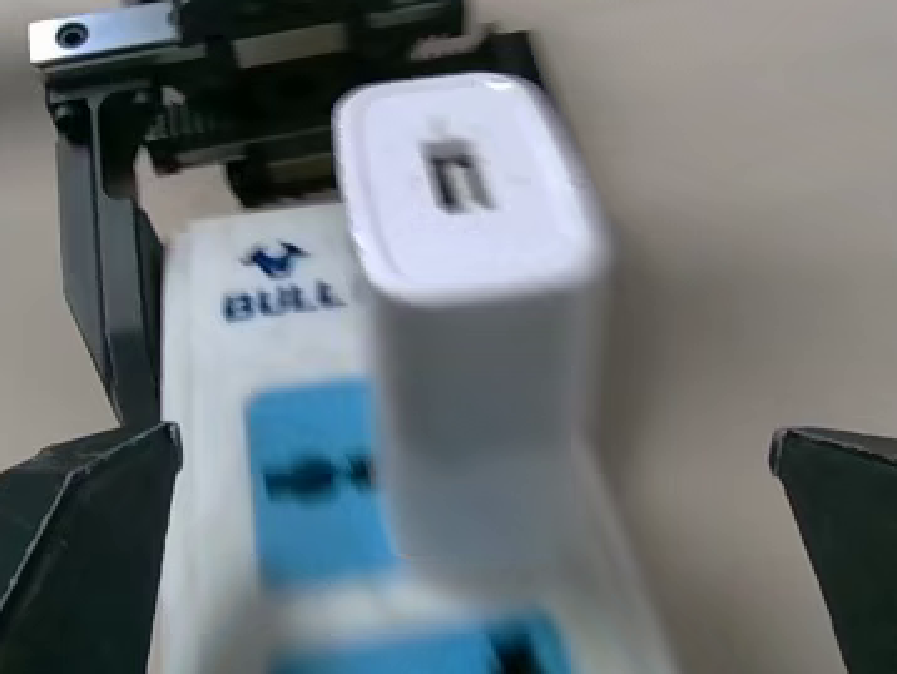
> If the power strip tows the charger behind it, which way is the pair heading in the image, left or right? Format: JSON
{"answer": "left"}
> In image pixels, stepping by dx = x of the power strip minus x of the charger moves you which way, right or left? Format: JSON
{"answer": "left"}
